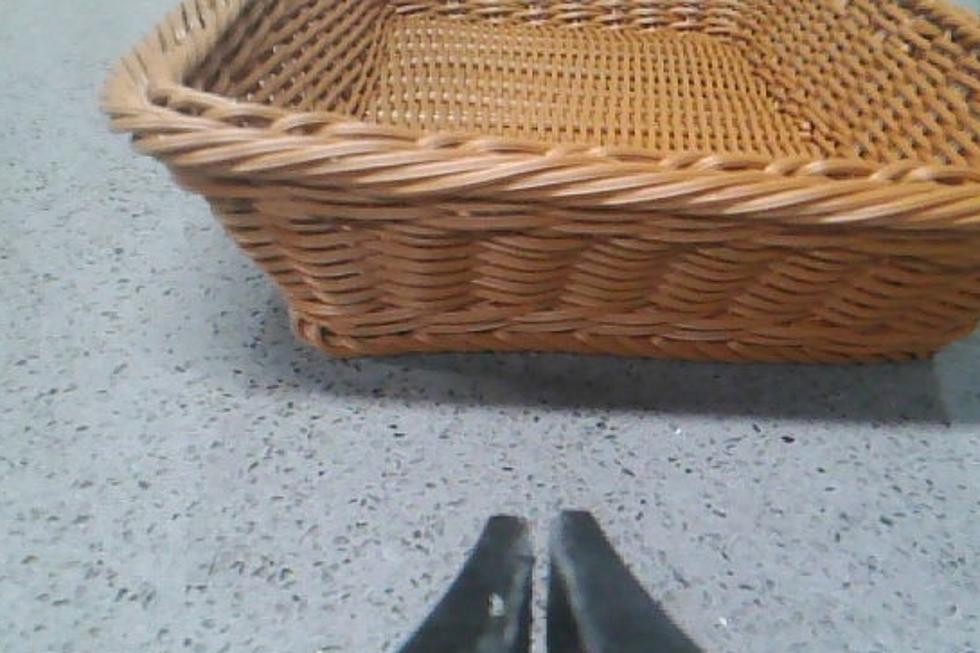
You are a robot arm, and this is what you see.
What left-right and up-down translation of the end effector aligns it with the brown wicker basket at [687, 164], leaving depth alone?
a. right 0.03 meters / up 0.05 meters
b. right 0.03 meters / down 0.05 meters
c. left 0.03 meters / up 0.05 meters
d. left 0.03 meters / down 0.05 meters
a
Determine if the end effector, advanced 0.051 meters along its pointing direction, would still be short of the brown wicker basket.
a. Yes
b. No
a
